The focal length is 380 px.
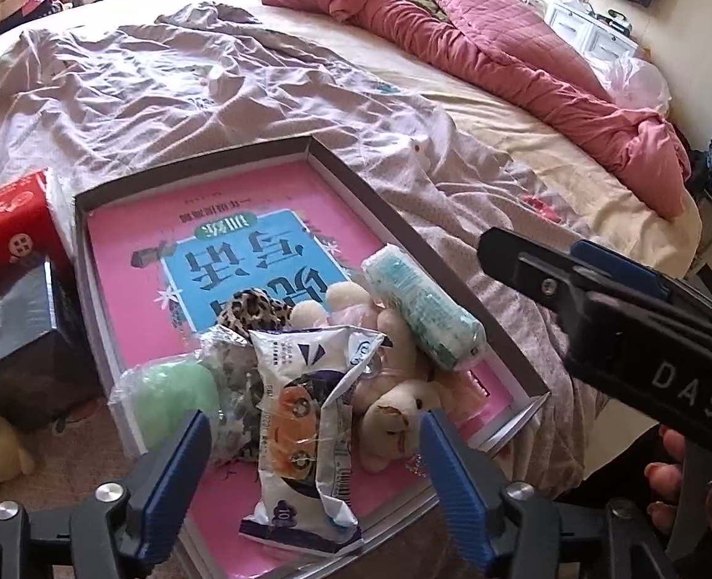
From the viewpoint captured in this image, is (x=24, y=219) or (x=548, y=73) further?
(x=548, y=73)

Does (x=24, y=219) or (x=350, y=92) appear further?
(x=350, y=92)

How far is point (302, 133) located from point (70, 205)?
0.828ft

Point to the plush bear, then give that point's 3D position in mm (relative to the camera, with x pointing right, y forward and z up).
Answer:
[400,416], at (22, 175, -60)

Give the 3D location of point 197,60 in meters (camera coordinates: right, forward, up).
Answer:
(-0.253, 0.520, 0.392)

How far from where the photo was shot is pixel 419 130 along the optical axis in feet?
1.447

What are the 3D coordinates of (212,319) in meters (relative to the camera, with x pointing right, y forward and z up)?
(-0.091, 0.230, -0.018)

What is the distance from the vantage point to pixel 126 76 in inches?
17.94

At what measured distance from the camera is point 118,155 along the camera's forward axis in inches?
12.90

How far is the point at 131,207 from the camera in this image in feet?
0.886

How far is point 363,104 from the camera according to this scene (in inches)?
18.81

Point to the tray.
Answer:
(447, 279)

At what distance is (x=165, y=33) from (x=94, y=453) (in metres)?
0.776

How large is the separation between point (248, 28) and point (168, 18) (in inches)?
9.07

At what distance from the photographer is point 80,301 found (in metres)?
0.181

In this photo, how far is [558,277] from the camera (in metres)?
0.103

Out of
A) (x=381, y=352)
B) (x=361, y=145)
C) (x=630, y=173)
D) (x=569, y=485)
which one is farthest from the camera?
(x=630, y=173)

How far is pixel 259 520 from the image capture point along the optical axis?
15.0cm

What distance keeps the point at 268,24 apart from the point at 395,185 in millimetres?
718

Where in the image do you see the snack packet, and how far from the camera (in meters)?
[307,434], 0.162 meters
